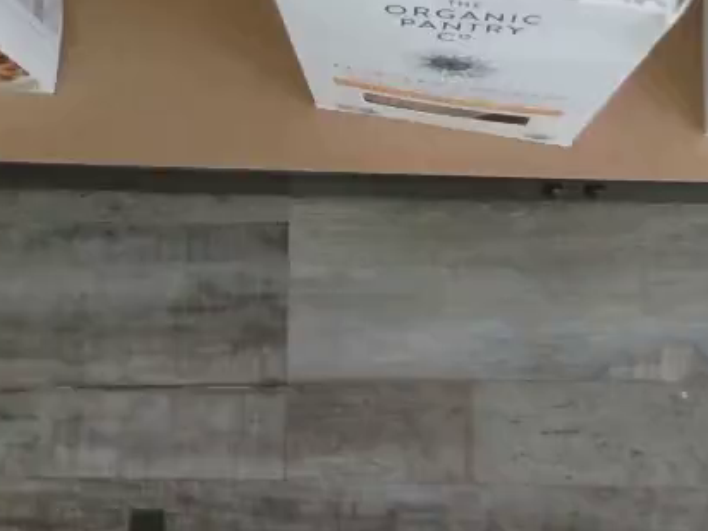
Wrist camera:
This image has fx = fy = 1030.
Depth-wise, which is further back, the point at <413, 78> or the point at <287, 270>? The point at <287, 270>.
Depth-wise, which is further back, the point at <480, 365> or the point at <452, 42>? The point at <480, 365>.
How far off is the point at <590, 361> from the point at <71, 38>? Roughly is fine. 0.30 metres.
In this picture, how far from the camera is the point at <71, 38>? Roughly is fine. 0.49 metres.
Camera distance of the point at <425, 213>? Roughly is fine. 0.55 metres.
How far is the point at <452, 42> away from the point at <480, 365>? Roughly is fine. 0.24 metres.
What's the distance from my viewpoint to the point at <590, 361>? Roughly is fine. 0.54 metres.
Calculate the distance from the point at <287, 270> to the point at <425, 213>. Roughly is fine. 0.08 metres.
